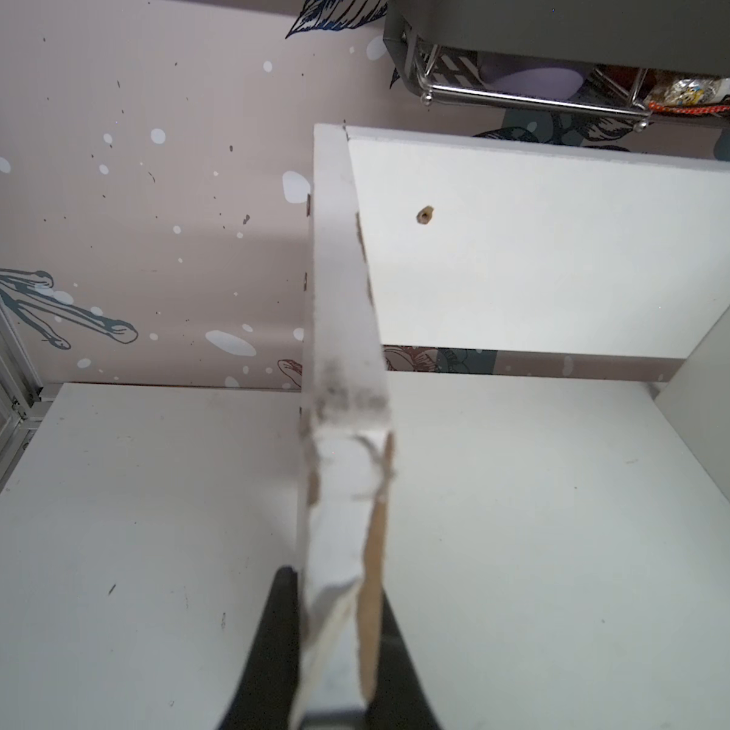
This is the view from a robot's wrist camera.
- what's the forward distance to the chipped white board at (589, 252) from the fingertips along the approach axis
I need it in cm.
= 9.6
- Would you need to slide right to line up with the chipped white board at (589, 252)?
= Yes.
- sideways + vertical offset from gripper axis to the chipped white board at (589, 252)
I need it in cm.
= right 9.9, then up 5.1
